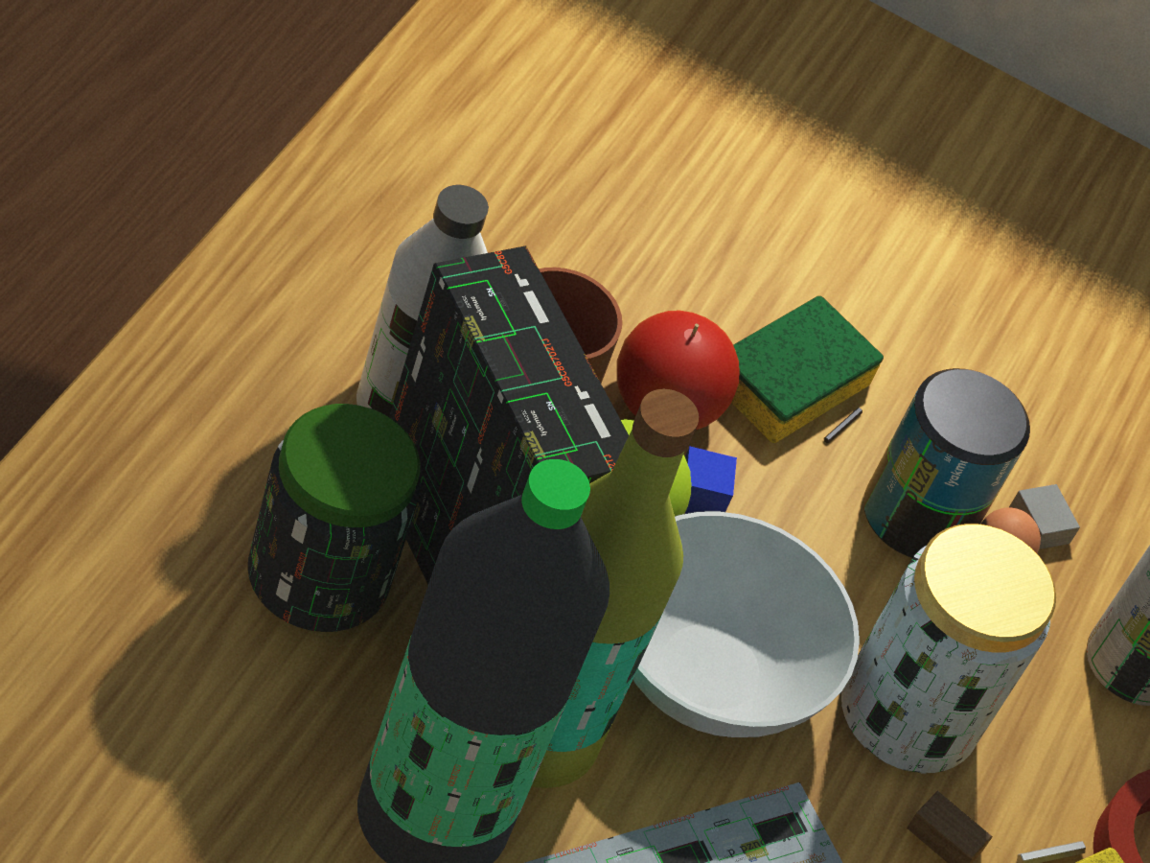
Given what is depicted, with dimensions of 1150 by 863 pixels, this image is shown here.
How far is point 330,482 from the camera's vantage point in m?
1.535

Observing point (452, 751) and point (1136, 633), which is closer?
point (452, 751)

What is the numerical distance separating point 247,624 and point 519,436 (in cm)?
22.5

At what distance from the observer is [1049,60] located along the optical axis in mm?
2037

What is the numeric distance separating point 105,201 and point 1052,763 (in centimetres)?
152.3

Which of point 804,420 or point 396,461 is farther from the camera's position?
point 804,420

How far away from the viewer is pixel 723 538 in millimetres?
1675

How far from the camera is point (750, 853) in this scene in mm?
1591

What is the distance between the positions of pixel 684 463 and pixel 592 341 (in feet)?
0.406

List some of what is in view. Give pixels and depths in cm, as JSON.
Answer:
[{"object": "bottle", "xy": [486, 675], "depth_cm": 137.5}]

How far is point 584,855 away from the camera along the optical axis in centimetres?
156.5

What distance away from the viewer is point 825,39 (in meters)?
2.038

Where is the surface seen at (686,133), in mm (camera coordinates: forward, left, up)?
(1943, -78, 208)

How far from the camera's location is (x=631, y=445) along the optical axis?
1393mm

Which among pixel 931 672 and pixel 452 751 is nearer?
pixel 452 751

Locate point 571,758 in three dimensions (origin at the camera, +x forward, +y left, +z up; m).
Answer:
(1.565, 0.002, -0.184)

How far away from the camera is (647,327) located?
68.42 inches

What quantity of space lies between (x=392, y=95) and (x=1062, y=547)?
54.5 centimetres
